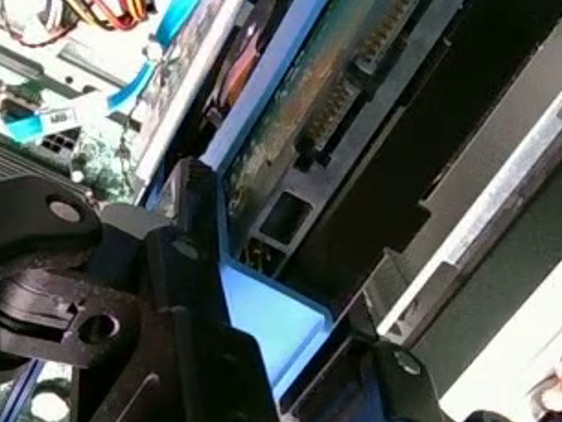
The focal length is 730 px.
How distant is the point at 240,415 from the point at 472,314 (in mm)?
132

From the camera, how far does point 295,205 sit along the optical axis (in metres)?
0.147

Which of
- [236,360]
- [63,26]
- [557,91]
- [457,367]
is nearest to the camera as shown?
[236,360]

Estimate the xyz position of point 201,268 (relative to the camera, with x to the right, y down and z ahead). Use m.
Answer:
(-0.013, 0.009, 0.118)

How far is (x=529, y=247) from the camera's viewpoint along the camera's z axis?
0.195 metres

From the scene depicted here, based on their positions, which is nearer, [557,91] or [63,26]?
[557,91]

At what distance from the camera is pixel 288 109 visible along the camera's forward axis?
0.493 feet

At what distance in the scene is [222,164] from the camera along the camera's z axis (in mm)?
163

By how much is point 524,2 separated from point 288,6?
0.055 metres

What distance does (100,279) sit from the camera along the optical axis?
4.20 inches

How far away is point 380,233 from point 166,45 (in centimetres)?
13.8

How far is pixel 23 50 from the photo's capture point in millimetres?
316

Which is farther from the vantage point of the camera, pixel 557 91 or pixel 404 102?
pixel 557 91

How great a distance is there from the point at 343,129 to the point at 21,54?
0.722 feet

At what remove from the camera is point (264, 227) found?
0.483ft

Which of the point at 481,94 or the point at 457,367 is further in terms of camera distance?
the point at 457,367

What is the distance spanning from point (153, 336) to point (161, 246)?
0.073 feet

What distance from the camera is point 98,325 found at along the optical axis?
0.110m

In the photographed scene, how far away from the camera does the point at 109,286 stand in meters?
0.106

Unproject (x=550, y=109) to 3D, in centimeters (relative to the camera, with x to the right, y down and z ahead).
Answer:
(6.5, -2.4, 18.8)

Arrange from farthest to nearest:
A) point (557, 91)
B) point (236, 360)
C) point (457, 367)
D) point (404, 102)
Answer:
point (457, 367)
point (557, 91)
point (404, 102)
point (236, 360)

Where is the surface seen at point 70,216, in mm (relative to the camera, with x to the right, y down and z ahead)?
(-32, 1, 108)

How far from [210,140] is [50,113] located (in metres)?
0.124
